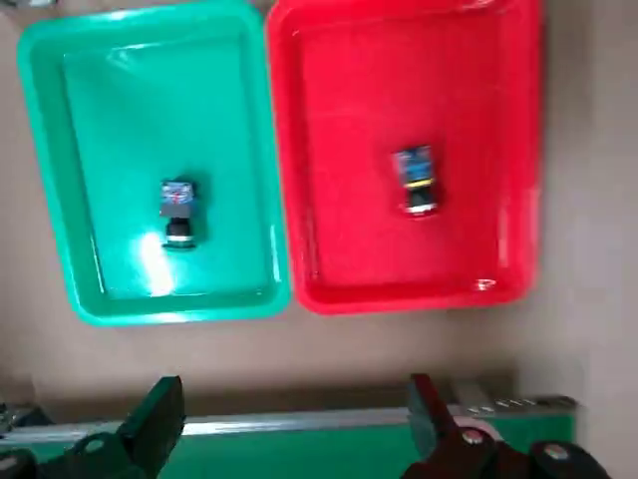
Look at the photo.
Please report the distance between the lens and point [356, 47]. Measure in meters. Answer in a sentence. Point [356, 47] sits 0.402m from the camera.
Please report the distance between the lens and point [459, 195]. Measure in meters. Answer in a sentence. Point [459, 195] sits 0.424m from the camera.
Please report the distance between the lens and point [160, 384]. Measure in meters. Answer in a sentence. Point [160, 384] sits 0.132m from the camera.
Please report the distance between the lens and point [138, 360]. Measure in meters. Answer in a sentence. Point [138, 360] sits 0.490m from the camera.
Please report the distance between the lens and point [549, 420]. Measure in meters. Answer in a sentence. Point [549, 420] sits 0.397m from the camera.
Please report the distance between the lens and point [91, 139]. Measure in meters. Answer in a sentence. Point [91, 139] sits 0.437m from the camera.
